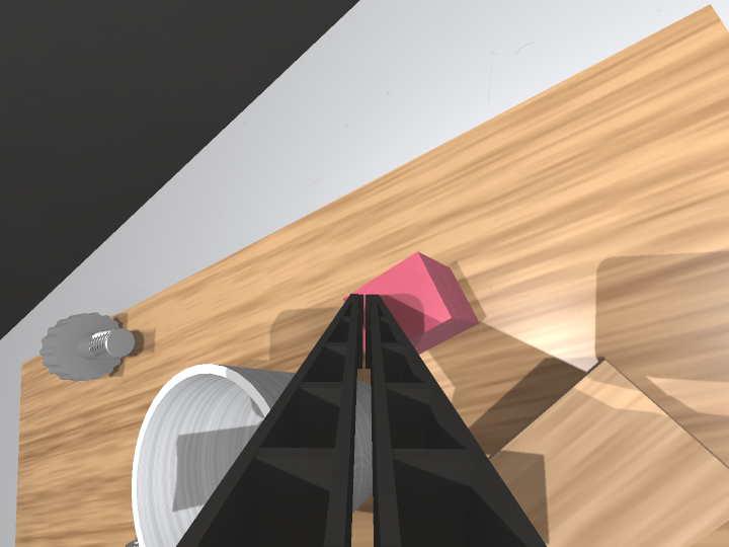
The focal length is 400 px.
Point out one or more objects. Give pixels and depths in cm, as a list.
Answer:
- cup [210, 442]: 15.9 cm
- block [422, 301]: 14.6 cm
- bolt [84, 346]: 27.0 cm

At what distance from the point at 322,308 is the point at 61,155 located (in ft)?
1.509

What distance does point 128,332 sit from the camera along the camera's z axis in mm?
271

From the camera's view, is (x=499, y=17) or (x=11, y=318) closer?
(x=499, y=17)

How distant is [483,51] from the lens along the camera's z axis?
7.53 inches

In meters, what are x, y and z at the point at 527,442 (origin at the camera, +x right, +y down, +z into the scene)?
(0.050, 0.052, 0.123)

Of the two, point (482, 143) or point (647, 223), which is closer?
point (647, 223)

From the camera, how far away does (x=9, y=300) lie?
68.8cm

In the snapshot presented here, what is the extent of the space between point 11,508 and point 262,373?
40.1 centimetres

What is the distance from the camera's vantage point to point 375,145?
0.215 m

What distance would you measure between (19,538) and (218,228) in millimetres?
330

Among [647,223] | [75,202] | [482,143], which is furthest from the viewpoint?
[75,202]

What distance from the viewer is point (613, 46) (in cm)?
16.2

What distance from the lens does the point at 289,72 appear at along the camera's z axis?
0.259m

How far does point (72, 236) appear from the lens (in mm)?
605

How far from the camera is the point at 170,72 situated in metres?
0.436

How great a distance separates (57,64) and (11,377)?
1.025ft

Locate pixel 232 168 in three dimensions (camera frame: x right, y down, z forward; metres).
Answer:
(-0.091, -0.072, 0.273)
